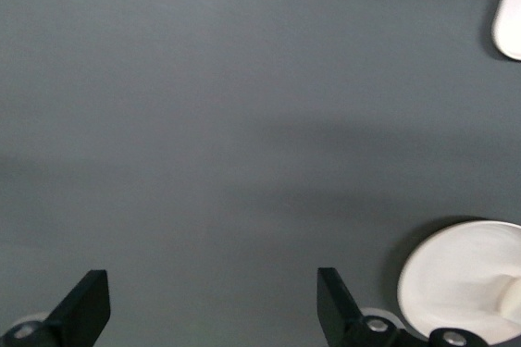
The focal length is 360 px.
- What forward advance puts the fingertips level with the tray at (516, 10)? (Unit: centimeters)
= 23.6
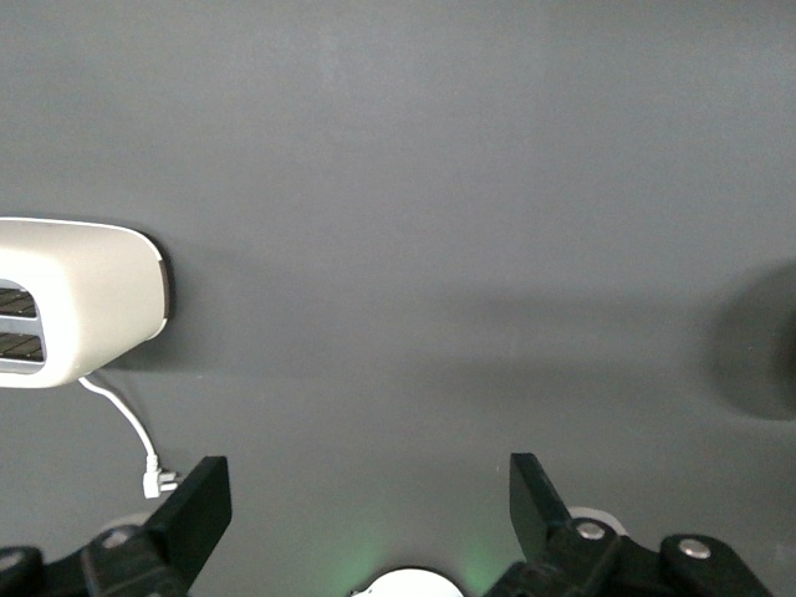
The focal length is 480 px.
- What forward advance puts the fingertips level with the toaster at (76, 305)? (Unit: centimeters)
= 24.7
